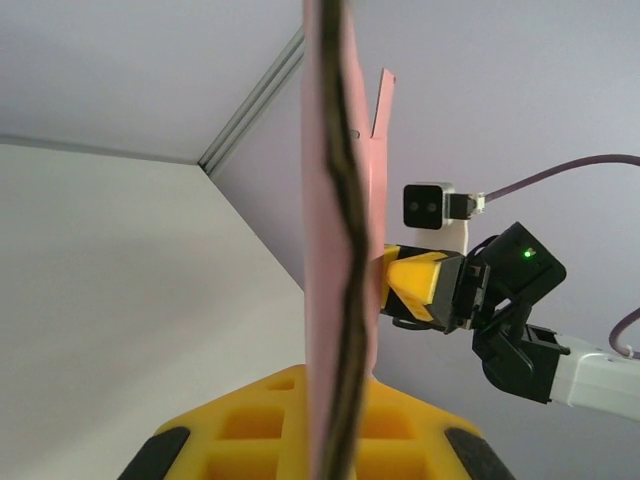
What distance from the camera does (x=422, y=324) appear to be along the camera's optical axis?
13.41 inches

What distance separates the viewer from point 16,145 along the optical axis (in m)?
0.504

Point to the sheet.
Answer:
[335, 251]

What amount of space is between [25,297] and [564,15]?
2.679ft

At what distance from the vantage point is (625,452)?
0.633 meters

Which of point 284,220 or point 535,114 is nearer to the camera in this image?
point 535,114

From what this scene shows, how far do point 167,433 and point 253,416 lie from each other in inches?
0.61

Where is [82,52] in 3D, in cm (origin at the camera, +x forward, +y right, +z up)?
(52.4, -31.7, 25.3)

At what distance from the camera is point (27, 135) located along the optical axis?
1.849ft

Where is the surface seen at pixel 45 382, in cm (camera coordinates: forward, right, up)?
(33.3, -23.3, -12.2)

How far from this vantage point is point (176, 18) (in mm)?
575

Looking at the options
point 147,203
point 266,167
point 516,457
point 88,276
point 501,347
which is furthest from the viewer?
point 266,167

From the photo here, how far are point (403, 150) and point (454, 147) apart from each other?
0.092m

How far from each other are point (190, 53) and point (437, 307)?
583 millimetres

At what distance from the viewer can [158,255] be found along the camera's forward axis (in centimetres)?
54.6

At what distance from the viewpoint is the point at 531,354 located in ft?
1.223

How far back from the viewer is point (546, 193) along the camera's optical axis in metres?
0.646

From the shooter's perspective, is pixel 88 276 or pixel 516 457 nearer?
pixel 88 276
